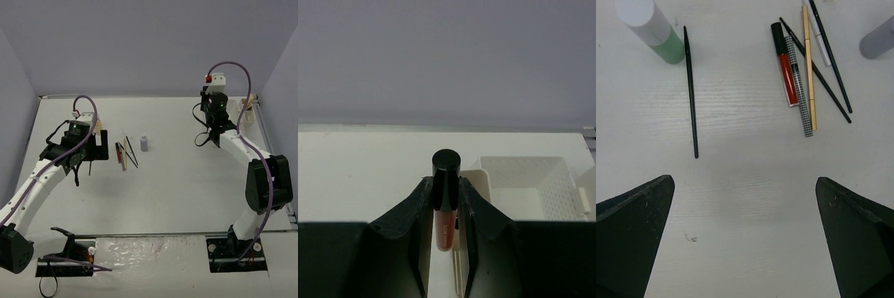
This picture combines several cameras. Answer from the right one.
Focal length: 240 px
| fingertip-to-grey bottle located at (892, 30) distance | 228 mm |
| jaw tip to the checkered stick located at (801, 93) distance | 193 mm |
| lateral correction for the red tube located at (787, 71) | right |
